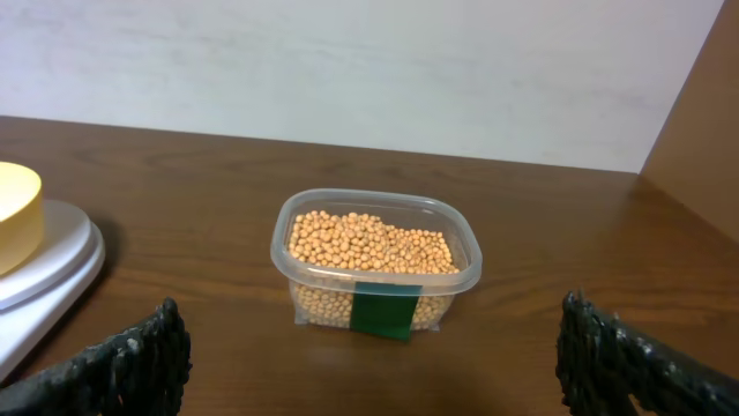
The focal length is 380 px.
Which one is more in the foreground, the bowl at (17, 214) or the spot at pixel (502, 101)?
bowl at (17, 214)

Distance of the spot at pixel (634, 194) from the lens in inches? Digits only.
22.9

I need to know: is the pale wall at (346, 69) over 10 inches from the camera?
Yes

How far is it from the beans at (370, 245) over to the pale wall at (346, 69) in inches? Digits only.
13.8

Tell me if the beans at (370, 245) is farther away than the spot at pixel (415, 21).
No

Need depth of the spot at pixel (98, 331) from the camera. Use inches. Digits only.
10.8

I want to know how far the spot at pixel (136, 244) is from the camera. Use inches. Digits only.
14.1

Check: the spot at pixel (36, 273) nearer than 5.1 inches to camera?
No

